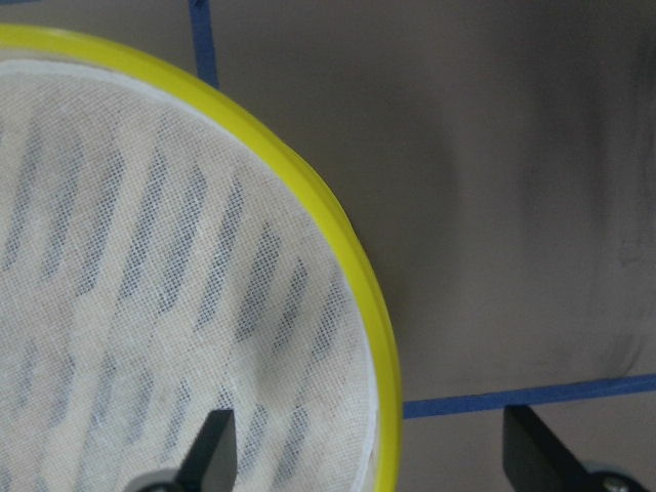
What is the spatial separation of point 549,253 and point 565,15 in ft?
0.393

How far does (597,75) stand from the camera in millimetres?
238

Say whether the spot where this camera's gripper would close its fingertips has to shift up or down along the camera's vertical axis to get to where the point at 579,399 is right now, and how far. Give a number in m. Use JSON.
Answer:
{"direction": "down", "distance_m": 0.027}

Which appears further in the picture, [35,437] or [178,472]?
[35,437]

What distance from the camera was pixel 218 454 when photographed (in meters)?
0.125

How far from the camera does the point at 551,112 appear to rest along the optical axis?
0.789ft

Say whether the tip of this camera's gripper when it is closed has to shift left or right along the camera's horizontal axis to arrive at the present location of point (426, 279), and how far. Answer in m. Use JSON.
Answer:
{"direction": "right", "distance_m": 0.038}

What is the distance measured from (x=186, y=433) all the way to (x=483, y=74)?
212 millimetres

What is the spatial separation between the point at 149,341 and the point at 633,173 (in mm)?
246

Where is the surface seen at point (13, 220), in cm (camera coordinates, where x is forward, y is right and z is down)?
(16.6, -11.3, -0.8)

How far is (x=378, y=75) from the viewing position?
0.778ft

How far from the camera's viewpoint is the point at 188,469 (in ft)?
0.369

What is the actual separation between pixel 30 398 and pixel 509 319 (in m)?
0.223

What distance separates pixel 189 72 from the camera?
0.235 meters

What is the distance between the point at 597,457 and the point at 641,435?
28 mm

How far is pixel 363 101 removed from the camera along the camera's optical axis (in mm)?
239

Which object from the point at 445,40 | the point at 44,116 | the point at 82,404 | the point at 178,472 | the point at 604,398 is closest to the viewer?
the point at 178,472

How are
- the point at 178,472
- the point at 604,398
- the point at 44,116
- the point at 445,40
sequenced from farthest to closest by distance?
the point at 604,398, the point at 445,40, the point at 44,116, the point at 178,472

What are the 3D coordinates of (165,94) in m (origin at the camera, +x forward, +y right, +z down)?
(0.149, -0.053, -0.047)

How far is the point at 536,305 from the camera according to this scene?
25.4cm

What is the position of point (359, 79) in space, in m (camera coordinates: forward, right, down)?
(0.237, 0.012, -0.082)

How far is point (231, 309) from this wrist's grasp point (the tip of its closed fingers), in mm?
61

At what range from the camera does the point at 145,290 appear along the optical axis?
171 mm

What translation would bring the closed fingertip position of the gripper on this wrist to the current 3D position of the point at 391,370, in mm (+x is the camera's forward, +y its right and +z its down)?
(-21, 6, -23)

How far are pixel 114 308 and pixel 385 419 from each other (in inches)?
4.11

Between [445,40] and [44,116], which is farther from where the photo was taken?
[445,40]

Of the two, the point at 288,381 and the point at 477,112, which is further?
the point at 477,112
